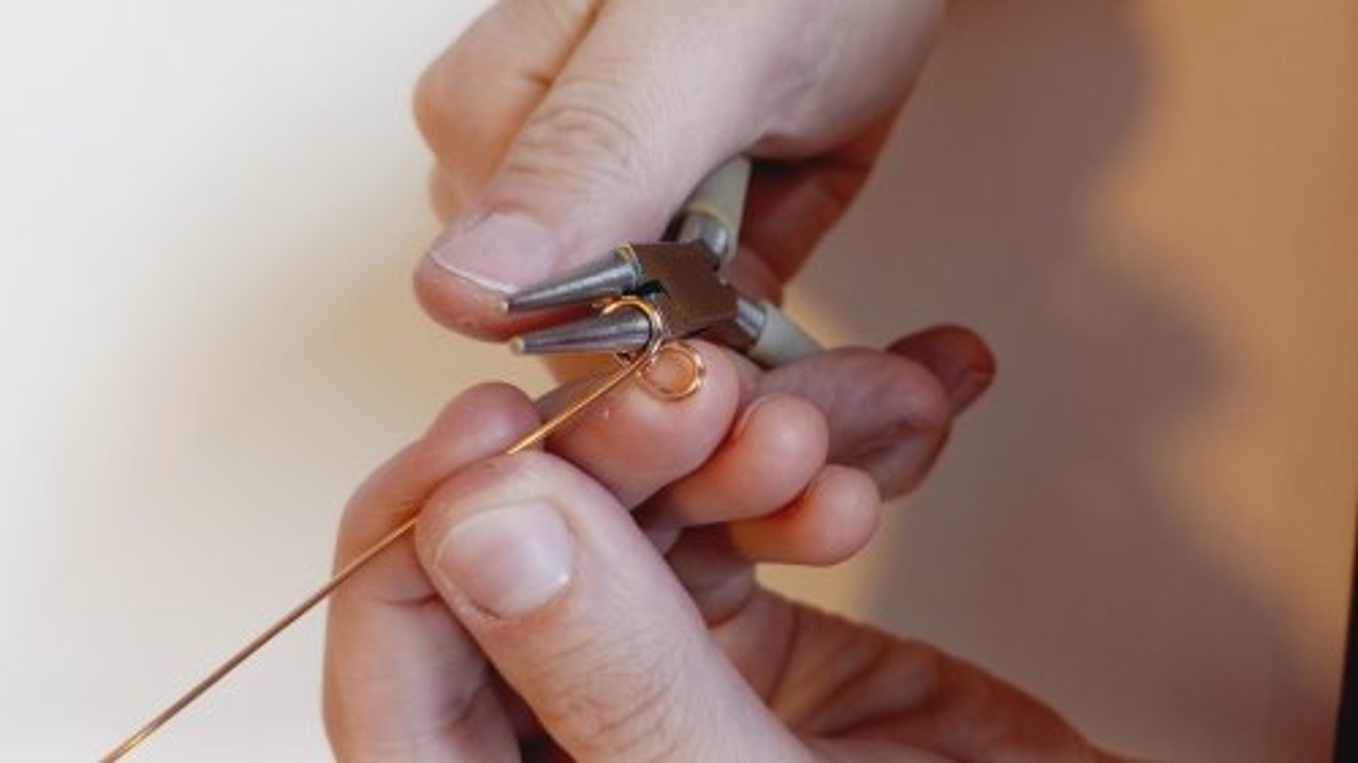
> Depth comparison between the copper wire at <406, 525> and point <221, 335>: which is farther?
Point <221, 335> is more distant.
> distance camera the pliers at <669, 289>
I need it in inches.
9.5in or so.
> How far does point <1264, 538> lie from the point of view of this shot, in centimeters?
Looks like 32.6cm.
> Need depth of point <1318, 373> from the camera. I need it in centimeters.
About 32.0cm from the camera.
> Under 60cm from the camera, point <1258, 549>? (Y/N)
Y.
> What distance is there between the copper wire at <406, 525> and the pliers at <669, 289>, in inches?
That's roughly 1.5in.
